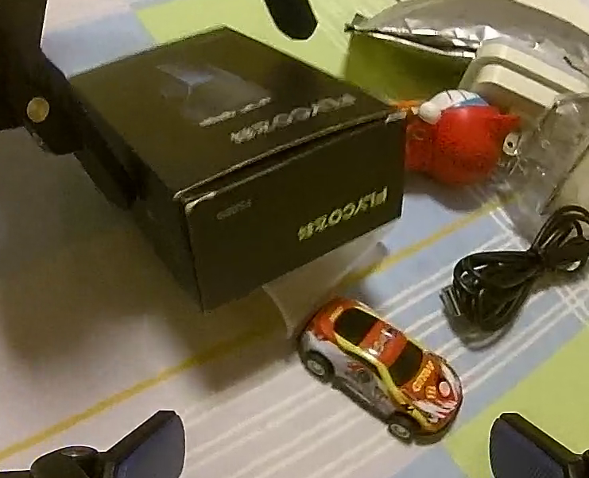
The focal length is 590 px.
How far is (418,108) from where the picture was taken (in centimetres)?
26.0

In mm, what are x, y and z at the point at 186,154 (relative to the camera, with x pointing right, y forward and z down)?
(-31, 168, -24)

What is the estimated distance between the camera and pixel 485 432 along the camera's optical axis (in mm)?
217

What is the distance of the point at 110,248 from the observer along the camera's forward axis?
240mm

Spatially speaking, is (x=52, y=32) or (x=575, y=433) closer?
(x=575, y=433)

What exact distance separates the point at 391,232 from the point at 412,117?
5.3cm

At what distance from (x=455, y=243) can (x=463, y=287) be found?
0.041 meters

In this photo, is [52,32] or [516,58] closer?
[516,58]

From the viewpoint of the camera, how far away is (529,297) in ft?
0.848

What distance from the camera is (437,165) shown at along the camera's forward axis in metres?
0.270

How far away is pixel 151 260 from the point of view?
0.784 feet

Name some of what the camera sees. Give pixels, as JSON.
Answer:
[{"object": "black cable", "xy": [521, 271]}]

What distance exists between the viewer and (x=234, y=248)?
16.8cm

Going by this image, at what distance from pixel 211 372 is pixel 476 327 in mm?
113

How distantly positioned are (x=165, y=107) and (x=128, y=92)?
2.5 cm

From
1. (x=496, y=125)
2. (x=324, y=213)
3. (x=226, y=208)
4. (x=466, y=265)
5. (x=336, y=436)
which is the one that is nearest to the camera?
(x=226, y=208)

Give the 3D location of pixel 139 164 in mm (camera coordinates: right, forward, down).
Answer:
(-46, 173, -22)

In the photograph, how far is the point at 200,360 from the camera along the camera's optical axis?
0.714 feet
